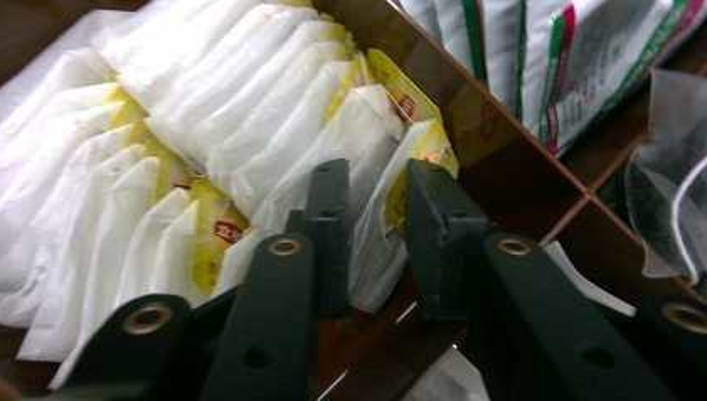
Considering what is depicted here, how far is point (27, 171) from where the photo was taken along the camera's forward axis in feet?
0.297

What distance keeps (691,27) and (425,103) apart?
0.215ft

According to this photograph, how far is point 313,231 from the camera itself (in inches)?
2.81

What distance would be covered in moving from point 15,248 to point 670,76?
15.9 centimetres

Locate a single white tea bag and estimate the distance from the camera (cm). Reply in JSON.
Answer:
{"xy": [391, 218], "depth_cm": 10.2}

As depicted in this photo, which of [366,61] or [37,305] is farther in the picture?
[366,61]

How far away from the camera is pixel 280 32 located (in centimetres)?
10.3

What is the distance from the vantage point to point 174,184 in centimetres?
10.2

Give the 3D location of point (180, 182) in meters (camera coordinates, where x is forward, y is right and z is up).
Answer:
(0.103, -0.049, 0.005)

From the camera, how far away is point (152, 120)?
9.7 cm

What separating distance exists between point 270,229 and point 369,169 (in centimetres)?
3.3

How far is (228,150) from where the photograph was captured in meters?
0.095

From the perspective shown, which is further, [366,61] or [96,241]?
[366,61]

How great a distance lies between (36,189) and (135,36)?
0.047 metres

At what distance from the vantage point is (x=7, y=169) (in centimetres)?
9.0

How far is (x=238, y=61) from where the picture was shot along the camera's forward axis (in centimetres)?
10.0

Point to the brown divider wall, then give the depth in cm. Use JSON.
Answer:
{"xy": [500, 142], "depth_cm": 9.6}

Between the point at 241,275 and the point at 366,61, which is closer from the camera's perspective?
the point at 241,275

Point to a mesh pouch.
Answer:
(667, 176)

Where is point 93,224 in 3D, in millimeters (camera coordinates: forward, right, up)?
(91, -65, -6)
